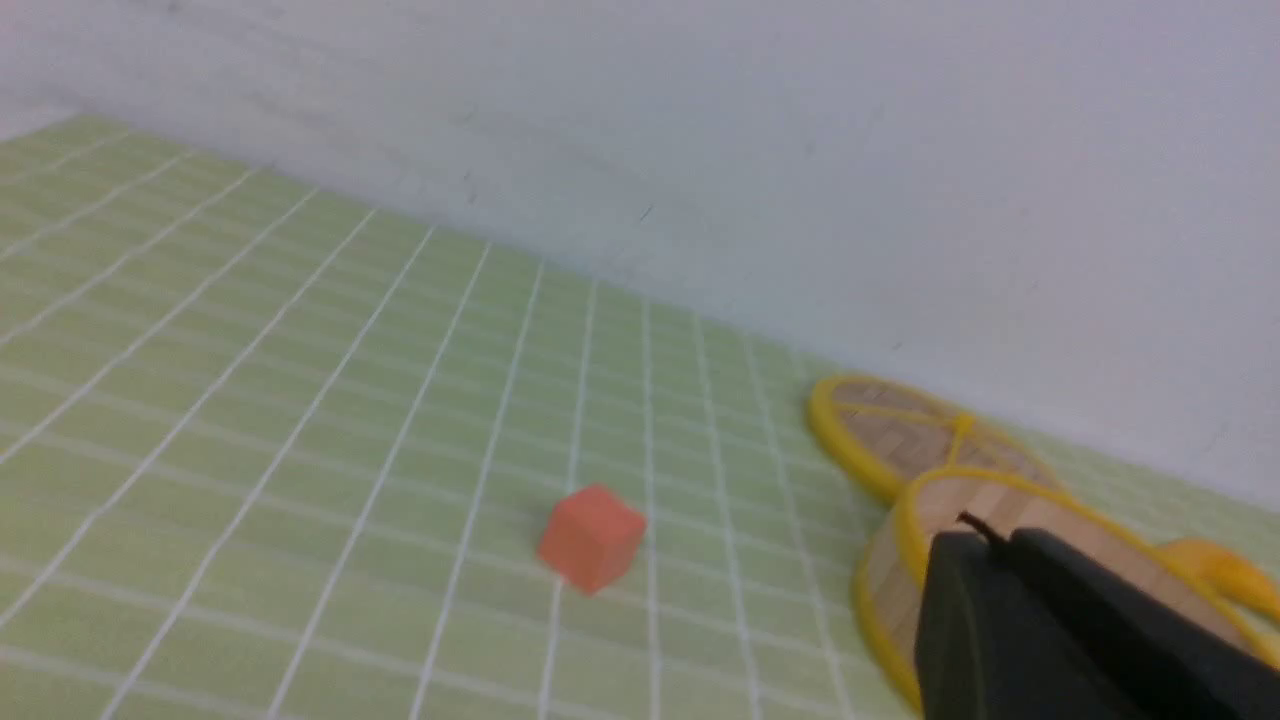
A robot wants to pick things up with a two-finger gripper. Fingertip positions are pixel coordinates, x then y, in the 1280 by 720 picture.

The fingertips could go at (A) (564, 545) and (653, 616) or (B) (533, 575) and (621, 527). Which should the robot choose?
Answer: B

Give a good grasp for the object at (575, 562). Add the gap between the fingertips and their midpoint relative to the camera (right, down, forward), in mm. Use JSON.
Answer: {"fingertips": [[545, 519], [627, 589]], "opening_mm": 57, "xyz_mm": [-30, 90, 447]}

